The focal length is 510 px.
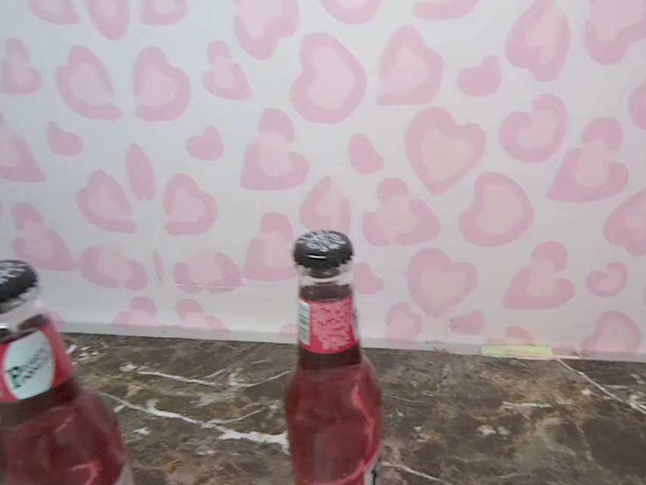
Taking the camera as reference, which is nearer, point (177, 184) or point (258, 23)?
point (258, 23)

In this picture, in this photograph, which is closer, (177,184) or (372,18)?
(372,18)

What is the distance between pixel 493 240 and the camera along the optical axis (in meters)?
0.486

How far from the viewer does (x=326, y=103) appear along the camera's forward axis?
47.4 cm

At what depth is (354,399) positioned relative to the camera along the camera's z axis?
25.7cm

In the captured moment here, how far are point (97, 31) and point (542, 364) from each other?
0.507 metres

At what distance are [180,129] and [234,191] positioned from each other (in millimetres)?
73

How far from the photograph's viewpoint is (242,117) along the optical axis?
0.498m

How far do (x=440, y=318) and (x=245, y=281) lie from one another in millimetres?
214

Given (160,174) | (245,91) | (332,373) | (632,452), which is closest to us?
(332,373)

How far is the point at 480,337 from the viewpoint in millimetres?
530

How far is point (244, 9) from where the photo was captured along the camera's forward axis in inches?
18.12

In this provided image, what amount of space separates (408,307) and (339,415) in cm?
29.3

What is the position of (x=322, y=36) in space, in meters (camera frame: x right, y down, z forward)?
(0.003, -0.167, 0.453)

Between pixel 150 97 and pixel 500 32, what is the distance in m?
0.325

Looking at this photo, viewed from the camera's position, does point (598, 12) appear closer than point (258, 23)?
Yes

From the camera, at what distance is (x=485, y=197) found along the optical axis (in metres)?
0.471

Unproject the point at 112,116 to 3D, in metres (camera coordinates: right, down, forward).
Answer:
(-0.197, -0.112, 0.527)

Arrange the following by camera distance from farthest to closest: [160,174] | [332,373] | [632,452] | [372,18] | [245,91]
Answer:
1. [160,174]
2. [245,91]
3. [372,18]
4. [632,452]
5. [332,373]

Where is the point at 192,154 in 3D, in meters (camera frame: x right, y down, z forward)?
(-0.123, -0.079, 0.523)

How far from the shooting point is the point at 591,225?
0.457m

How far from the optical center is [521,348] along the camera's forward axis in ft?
1.704

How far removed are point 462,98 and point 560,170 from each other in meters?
0.111
